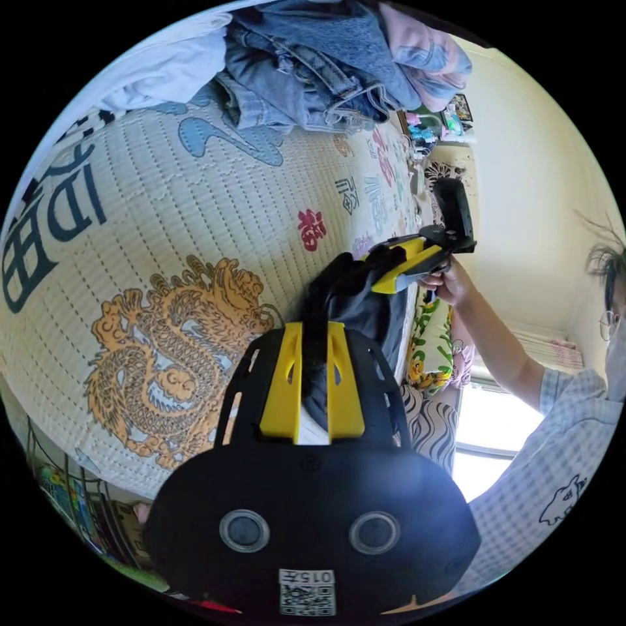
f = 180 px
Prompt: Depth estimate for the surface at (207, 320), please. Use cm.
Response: Around 12.9 centimeters

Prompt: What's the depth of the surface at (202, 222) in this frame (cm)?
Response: Around 10.8 centimeters

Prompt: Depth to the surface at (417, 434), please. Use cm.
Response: Around 107.0 centimeters

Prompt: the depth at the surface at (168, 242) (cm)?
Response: Around 9.2 centimeters

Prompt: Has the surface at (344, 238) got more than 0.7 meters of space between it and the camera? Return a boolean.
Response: False

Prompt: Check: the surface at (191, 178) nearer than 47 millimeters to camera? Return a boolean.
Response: False

